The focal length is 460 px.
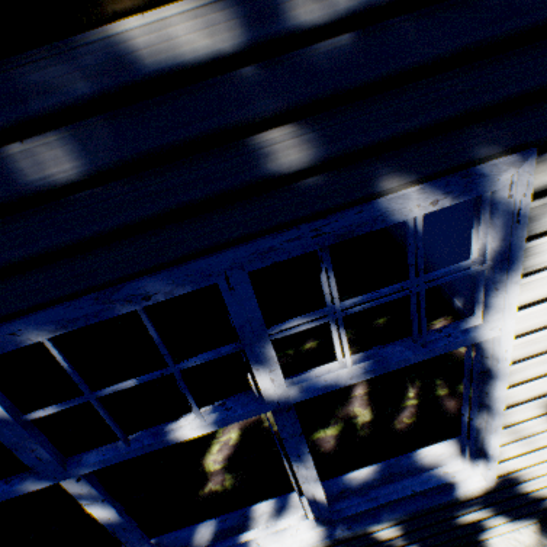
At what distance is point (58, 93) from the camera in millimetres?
1045

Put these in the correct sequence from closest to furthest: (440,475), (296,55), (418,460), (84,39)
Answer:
1. (84,39)
2. (296,55)
3. (440,475)
4. (418,460)

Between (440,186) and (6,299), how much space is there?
131cm

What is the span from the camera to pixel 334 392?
14.2ft

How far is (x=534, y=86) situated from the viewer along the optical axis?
130cm

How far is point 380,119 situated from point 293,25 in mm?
340

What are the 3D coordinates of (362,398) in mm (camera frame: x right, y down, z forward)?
(797, 1133, 4223)

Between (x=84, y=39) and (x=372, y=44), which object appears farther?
(x=372, y=44)

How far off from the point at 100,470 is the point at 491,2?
4517mm

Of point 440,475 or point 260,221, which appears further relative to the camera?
point 440,475

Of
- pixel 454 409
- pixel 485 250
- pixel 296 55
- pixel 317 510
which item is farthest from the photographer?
pixel 454 409

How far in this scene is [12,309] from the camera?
1.34 m

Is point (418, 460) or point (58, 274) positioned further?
point (418, 460)

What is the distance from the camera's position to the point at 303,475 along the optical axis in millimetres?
2269

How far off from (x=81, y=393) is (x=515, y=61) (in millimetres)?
5085

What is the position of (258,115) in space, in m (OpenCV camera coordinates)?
(-0.04, -0.40, 1.18)

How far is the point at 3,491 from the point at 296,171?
1677mm

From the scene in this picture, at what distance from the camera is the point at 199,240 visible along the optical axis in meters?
1.34

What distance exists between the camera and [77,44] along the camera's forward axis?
1.00 meters

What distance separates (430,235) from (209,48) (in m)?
4.28

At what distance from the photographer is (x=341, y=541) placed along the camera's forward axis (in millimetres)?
2699

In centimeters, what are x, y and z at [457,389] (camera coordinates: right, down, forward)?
(160, 101, 408)

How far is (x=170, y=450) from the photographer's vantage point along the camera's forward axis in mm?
4253
